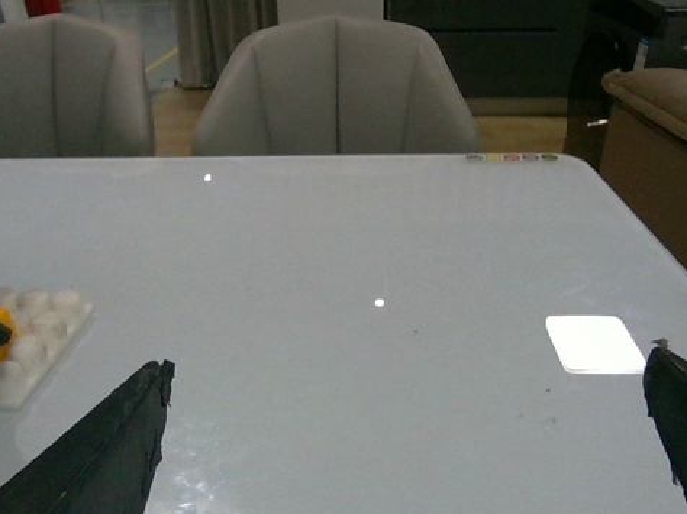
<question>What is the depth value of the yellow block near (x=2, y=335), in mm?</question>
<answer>451 millimeters from the camera.</answer>
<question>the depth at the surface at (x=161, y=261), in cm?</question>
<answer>Close to 63 centimeters.</answer>
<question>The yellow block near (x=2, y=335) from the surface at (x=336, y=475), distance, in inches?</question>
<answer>The distance is about 11 inches.</answer>
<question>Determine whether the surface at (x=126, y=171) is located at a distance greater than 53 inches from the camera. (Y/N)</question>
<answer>N</answer>
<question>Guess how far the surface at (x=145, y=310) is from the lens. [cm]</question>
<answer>55 centimeters.</answer>
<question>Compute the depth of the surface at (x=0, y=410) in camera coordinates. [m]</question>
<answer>About 0.44 meters from the camera.</answer>
